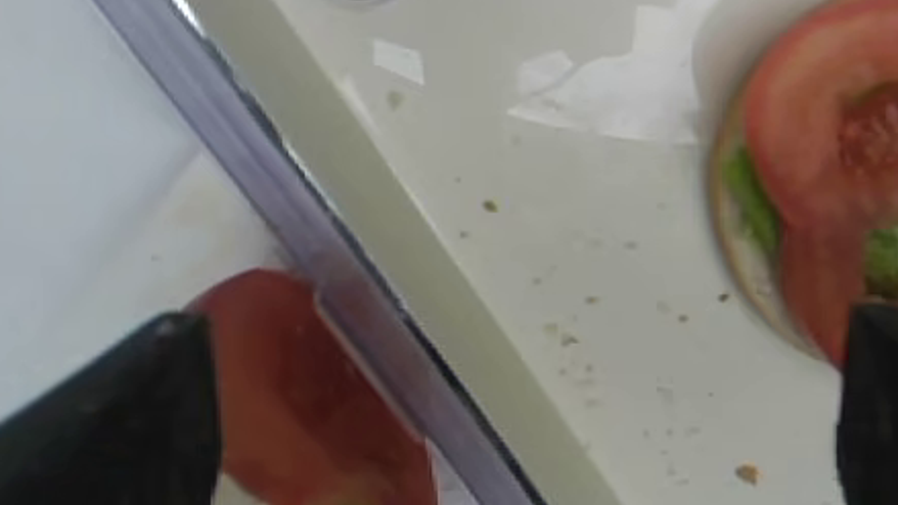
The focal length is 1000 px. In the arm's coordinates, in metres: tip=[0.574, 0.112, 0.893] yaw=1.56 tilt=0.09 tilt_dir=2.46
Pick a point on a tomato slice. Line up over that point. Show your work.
Tomato slice: at (313, 442)
Spot straight below the gripper: (497, 131)
Gap right in the picture ≈ -0.037 m
Gap up in the picture ≈ -0.048 m
Picture right, in the arm's axes = (cos(yaw), sin(yaw)) = (cos(1.56), sin(1.56)) = (0.011, 1.000)
Picture up, in the arm's axes = (-sin(yaw), cos(yaw)) = (-1.000, 0.011)
Move = gap right × picture right + gap up × picture up = -0.037 × (0.011, 1.000) + (-0.048) × (-1.000, 0.011) = (0.048, -0.038) m
New position = tip + move = (0.574, 0.112) + (0.048, -0.038) = (0.622, 0.074) m
Distance to move = √(0.048² + (-0.038)²) = 0.061 m
Lined up before the move (within 0.02 m)? 0.061 ≥ 0.02, so no
